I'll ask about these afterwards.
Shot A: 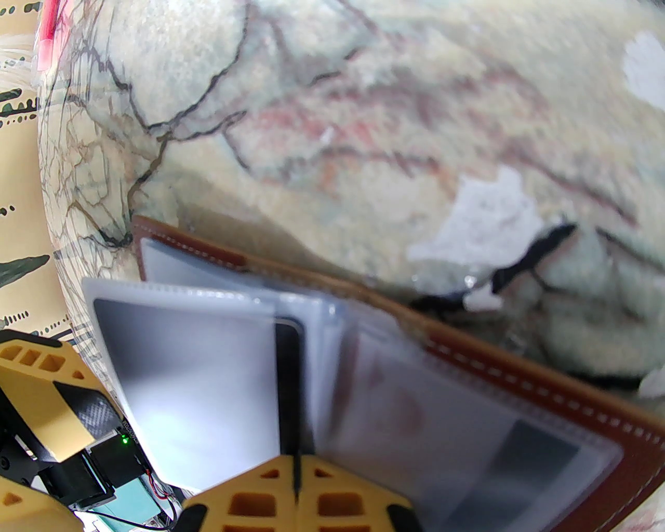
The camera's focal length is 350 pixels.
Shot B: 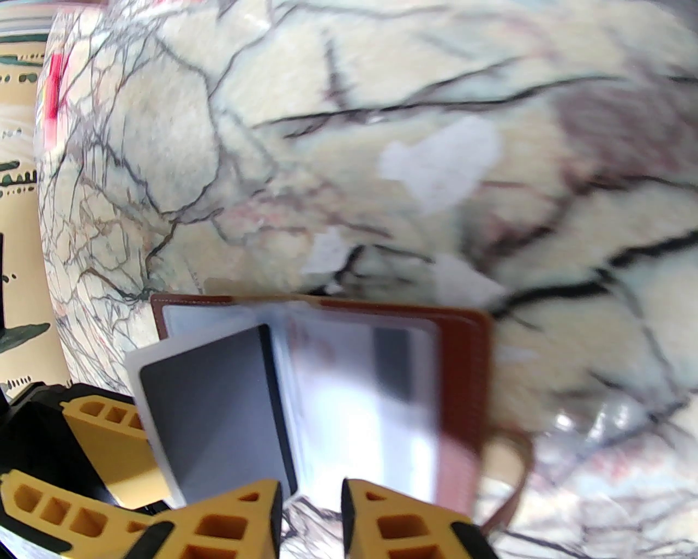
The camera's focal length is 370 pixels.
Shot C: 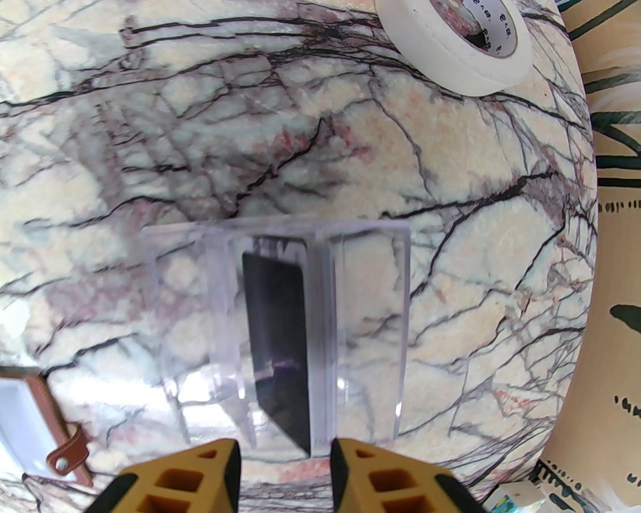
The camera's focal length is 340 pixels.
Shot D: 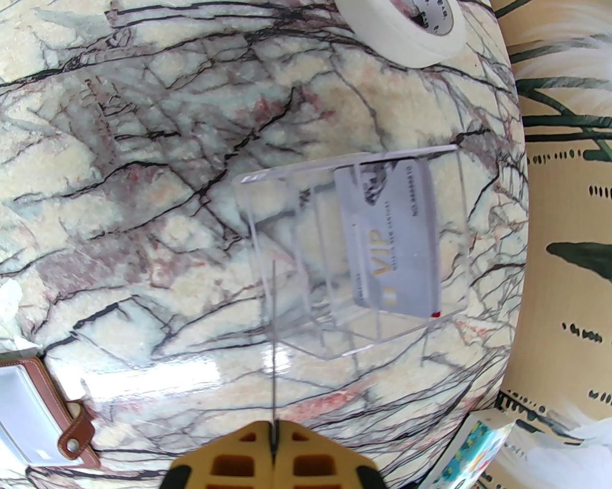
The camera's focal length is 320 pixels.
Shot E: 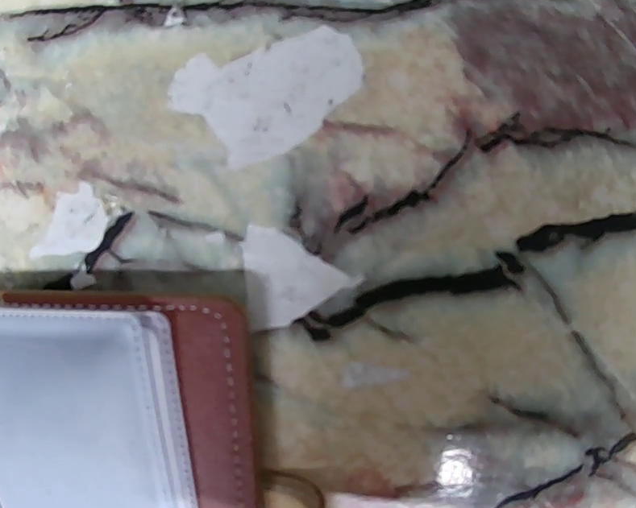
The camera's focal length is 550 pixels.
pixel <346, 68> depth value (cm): 9.4
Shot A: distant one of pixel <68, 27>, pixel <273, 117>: pixel <68, 27>
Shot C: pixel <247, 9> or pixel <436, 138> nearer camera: pixel <247, 9>
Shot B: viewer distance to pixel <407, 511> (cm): 6.4
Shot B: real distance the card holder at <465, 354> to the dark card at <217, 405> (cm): 8.3
